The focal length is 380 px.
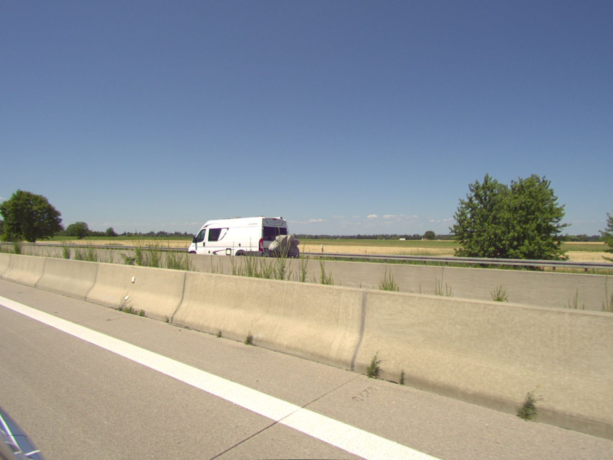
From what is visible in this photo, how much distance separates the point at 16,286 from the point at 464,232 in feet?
78.9

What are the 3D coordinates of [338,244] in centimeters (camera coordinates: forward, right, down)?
(1674, 138, 61)

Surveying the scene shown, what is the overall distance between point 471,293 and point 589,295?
4.44ft

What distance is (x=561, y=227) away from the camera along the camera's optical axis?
24.0m

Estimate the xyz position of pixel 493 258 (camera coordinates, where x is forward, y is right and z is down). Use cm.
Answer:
(2103, 1025, 152)

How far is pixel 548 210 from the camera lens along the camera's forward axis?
2327 centimetres

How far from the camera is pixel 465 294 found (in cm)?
567

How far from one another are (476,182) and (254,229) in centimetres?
1551

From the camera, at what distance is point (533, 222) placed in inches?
953

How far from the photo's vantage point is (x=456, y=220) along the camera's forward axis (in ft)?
85.5

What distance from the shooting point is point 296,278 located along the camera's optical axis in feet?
25.2

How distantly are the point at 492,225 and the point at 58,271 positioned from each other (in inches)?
948

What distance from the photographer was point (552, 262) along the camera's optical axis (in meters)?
19.3

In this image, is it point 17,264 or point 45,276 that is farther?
point 17,264

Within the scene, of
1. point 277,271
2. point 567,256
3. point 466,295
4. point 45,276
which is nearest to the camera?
point 466,295

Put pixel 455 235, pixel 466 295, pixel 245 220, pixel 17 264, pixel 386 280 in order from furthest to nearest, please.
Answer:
pixel 455 235 > pixel 245 220 > pixel 17 264 > pixel 386 280 > pixel 466 295

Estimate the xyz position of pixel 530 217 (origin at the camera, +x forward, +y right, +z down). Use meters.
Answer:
(23.38, 13.68, -0.71)

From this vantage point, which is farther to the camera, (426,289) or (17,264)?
(17,264)

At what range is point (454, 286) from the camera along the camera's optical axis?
579 centimetres

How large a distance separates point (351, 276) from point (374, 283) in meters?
0.49

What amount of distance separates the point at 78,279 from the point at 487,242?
22904 millimetres

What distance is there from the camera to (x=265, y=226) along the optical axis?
695 inches
